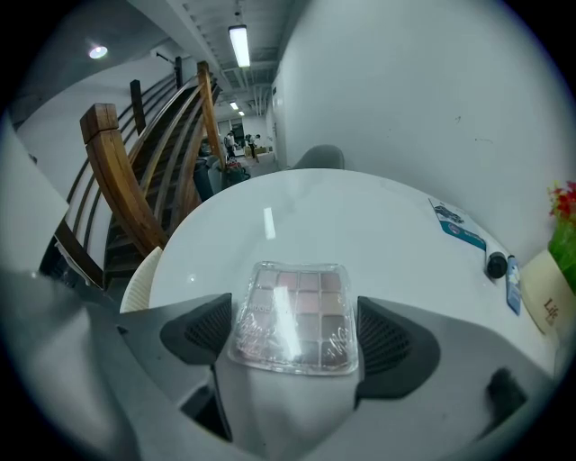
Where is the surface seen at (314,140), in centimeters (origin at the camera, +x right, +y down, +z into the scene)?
(18.1, -74.4, 100.1)

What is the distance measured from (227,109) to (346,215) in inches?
195.84

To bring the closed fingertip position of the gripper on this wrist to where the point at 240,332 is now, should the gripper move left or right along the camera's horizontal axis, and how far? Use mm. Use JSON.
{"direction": "left", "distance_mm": 29}

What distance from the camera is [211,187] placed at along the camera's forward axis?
5.606 feet

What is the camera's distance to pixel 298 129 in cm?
133.6

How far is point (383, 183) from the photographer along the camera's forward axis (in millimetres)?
318

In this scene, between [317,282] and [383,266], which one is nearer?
[317,282]

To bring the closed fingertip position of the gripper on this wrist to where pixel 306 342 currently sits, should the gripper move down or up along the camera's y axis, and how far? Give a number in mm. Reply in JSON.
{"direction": "down", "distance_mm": 21}

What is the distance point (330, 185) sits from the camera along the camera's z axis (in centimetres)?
30.4

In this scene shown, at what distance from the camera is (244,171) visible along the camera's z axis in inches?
107.03

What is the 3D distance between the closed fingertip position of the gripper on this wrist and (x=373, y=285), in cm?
8.3

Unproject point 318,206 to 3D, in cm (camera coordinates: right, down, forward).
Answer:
(4.4, -4.0, 23.1)

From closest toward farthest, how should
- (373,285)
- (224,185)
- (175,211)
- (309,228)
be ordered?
(373,285)
(309,228)
(175,211)
(224,185)

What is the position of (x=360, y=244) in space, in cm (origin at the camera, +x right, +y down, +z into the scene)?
(8.3, 1.8, 15.7)

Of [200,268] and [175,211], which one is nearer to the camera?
[200,268]

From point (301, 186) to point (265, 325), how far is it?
11.07 inches

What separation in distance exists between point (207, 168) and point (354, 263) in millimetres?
2040

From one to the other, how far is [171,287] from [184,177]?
5.326 ft

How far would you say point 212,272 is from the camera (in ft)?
0.447

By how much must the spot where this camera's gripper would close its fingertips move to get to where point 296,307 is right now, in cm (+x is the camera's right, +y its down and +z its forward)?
(1.0, 0.4, -1.5)

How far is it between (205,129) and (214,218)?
2.575 metres

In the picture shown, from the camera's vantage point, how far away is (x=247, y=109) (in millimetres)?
3182

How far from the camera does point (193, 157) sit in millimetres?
1379

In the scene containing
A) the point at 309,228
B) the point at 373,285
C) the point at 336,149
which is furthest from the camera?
the point at 336,149

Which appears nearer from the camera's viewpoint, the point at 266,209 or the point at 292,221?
the point at 292,221

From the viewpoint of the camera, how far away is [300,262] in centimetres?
14.4

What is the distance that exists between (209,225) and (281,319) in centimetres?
19.1
